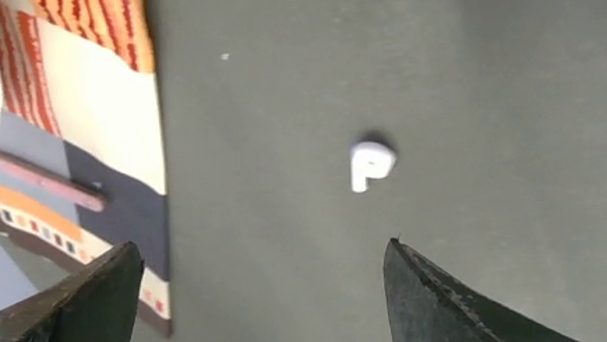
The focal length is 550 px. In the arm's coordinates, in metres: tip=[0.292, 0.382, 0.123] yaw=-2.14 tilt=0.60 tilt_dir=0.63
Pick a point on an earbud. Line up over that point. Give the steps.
Earbud: pixel (374, 159)
Where the gripper would land: (406, 92)
Offset right in the picture ≈ -0.005 m
Offset up in the picture ≈ -0.031 m
Picture right, in the arm's axes = (cos(yaw), sin(yaw)) = (cos(-2.14), sin(-2.14)) = (-0.539, -0.842)
Picture up, in the arm's axes = (-sin(yaw), cos(yaw)) = (0.842, -0.539)
Move = offset right * picture right + offset up * picture up = -0.005 * (-0.539, -0.842) + (-0.031) * (0.842, -0.539) = (-0.023, 0.021) m
Target = tip + move = (0.292, 0.382) + (-0.023, 0.021) = (0.269, 0.403) m
Length of the move = sqrt((-0.023)^2 + 0.021^2) = 0.031 m
Lined up already (within 0.02 m)? 0.031 >= 0.02, so no
